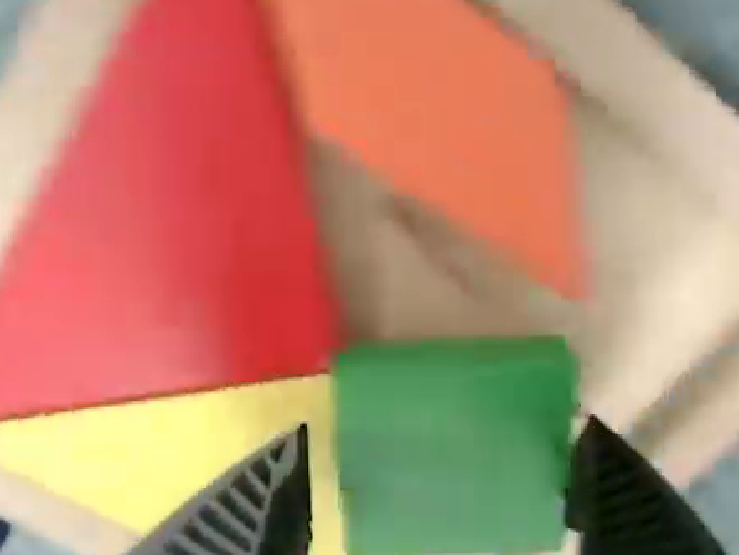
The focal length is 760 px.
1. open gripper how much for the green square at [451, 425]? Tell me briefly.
The real width of the green square at [451, 425] is roughly 1.5 inches.
